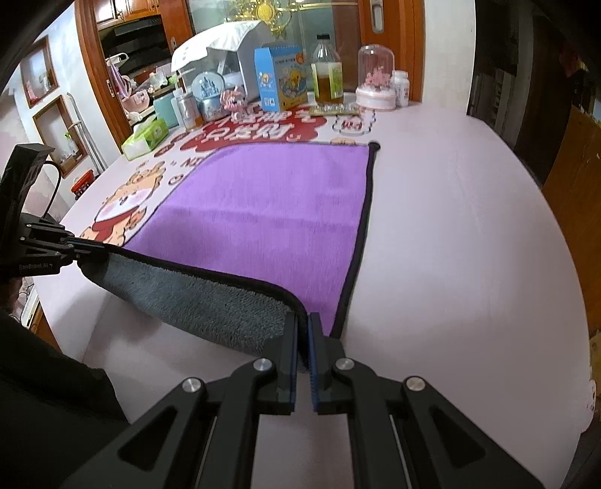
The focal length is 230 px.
The z-distance from the camera to the surface at column 319, row 198 is 0.26 meters.
The photo places the surface at column 485, row 331 at a depth of 0.15 meters.
Out of the surface at column 204, row 298 and the surface at column 252, row 366, closest to the camera is the surface at column 252, row 366.
Along the camera's viewing axis, the surface at column 417, row 331 is 0.16 meters out.
In this image, the depth of the surface at column 135, row 314 is roughly 0.19 meters.
